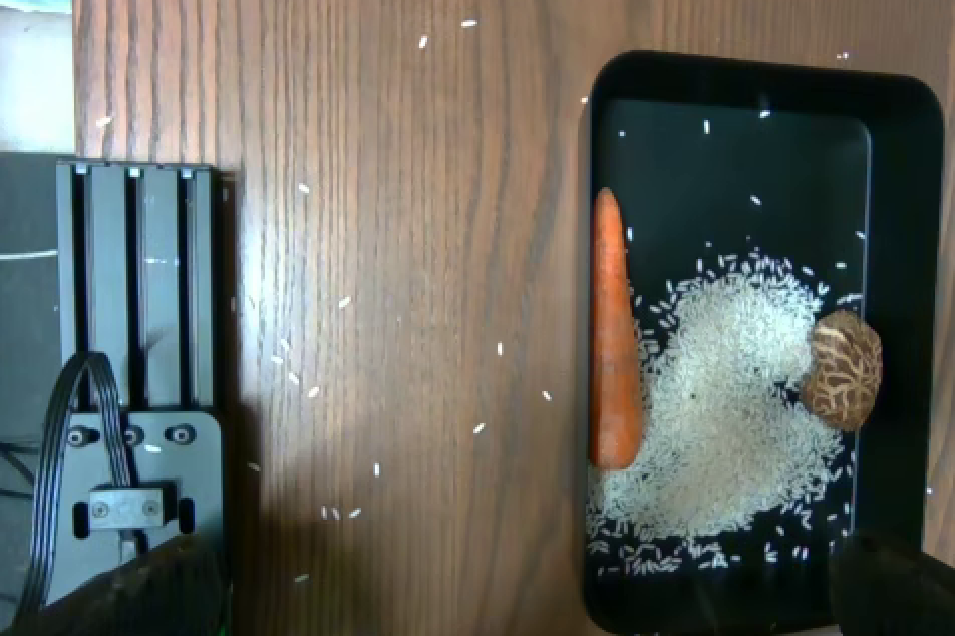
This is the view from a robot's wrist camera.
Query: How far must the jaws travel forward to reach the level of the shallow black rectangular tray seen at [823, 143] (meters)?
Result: 0.289 m
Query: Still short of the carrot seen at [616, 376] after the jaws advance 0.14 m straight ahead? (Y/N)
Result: Y
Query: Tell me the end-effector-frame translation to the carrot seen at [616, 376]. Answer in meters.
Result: right: 0.043 m, then down: 0.081 m, then forward: 0.199 m
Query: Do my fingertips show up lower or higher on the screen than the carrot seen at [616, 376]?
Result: lower
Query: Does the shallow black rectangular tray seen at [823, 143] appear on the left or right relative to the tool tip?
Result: right
